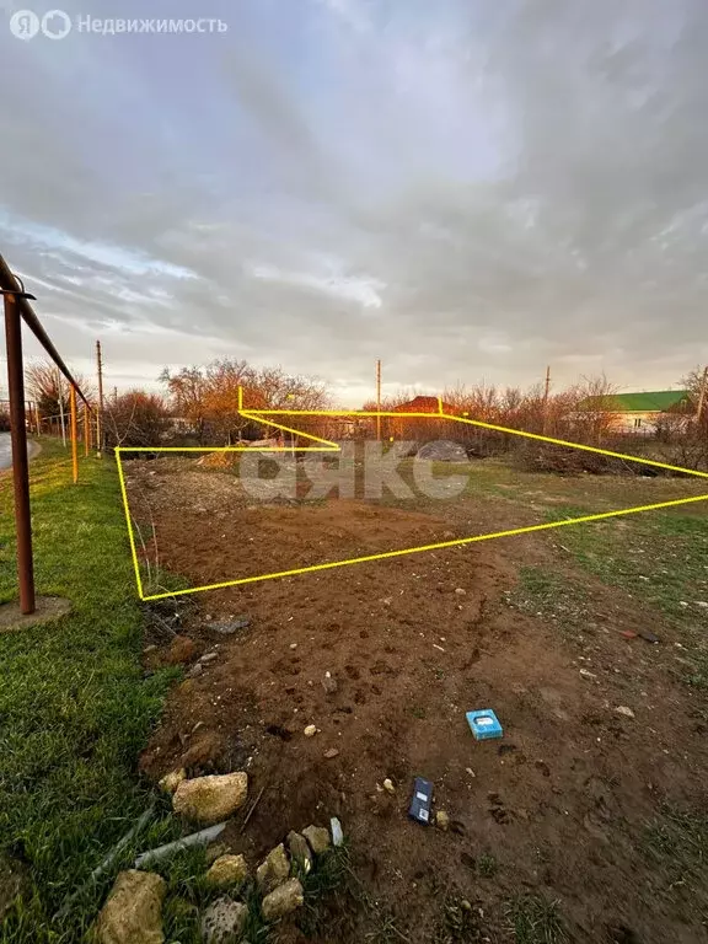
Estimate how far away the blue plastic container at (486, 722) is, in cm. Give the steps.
Edge pixels: (467, 724), (501, 724)
Real span ≈ 17.1 cm
Apparent span = 501 − 467 = 34 px
Focal length ≈ 400 px
Depth = focal length × real span ÷ apparent span = 400 × 17.1 ÷ 34 = 201.2 cm
